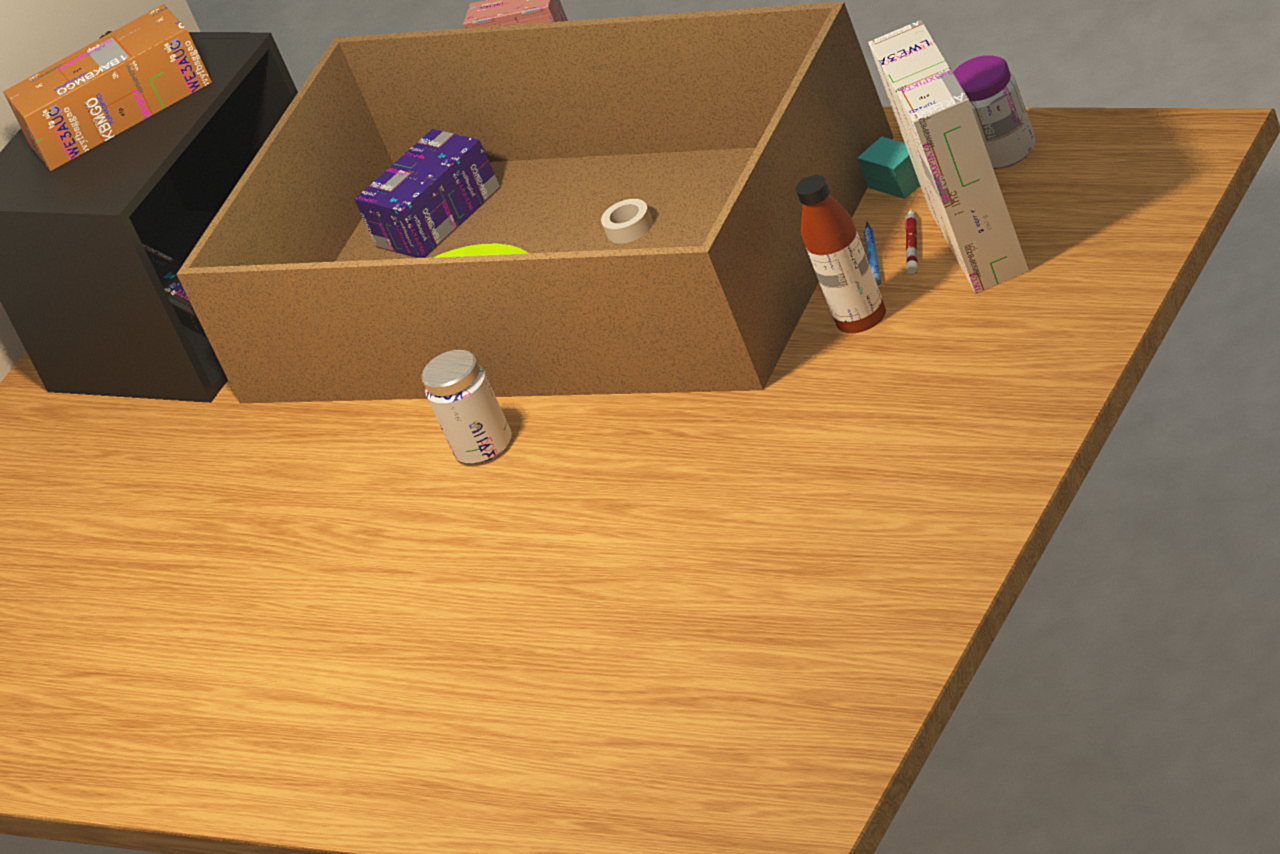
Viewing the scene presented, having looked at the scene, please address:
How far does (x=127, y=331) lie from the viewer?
15.209 ft

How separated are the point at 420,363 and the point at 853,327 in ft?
1.457

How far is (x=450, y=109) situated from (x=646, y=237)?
31.2cm

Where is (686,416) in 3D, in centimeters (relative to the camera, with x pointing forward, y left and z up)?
(435.6, -4.5, 1.0)

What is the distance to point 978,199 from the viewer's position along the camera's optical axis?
4.298 m

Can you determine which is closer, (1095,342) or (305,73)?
(1095,342)

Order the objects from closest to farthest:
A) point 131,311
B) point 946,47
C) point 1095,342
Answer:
1. point 1095,342
2. point 131,311
3. point 946,47

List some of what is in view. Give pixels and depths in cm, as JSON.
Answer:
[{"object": "box", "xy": [107, 87], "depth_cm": 461.3}]

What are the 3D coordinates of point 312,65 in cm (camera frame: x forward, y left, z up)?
(641.2, 46.4, 51.2)

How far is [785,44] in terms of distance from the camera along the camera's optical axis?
15.002 feet

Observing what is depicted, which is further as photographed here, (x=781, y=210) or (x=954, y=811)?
(x=954, y=811)

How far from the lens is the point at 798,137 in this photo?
174.19 inches

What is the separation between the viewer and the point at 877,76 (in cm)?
589.7

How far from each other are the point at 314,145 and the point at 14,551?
0.544 m

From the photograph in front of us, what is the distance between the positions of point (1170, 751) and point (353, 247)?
1007mm

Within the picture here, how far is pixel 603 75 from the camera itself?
15.388 ft

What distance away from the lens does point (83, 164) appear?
4617 mm

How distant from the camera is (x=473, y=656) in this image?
164.23 inches
